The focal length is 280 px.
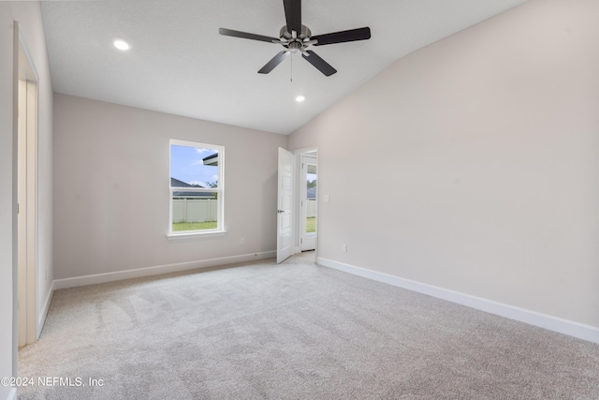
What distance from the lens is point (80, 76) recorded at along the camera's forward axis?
3221 millimetres

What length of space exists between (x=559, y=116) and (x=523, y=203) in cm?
84

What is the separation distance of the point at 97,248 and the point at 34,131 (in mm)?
2031

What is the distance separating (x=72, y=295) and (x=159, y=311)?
1.32 metres

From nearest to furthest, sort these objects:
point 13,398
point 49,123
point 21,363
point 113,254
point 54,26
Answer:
1. point 13,398
2. point 21,363
3. point 54,26
4. point 49,123
5. point 113,254

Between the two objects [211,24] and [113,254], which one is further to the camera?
[113,254]

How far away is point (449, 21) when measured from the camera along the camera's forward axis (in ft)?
9.82

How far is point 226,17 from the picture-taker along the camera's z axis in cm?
267

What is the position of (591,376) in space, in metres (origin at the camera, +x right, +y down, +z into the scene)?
(2.02, 1.22, 1.90)

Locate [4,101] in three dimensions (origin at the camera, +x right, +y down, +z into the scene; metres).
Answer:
(-1.49, -0.49, 1.38)

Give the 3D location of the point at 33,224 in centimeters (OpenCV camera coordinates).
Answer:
(-215, 20, 223)

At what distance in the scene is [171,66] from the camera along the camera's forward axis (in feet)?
10.6

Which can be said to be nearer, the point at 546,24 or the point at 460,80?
the point at 546,24

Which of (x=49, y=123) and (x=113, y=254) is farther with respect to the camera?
(x=113, y=254)

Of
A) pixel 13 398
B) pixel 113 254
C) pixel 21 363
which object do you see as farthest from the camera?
pixel 113 254

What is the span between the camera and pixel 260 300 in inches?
126

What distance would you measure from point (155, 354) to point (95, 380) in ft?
1.24

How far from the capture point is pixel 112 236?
3848mm

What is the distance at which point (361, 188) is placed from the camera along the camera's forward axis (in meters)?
4.24

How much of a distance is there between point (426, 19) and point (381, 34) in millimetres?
472

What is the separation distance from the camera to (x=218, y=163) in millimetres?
4910

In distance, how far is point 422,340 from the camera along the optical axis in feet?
7.70

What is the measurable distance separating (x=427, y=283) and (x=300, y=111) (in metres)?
3.29
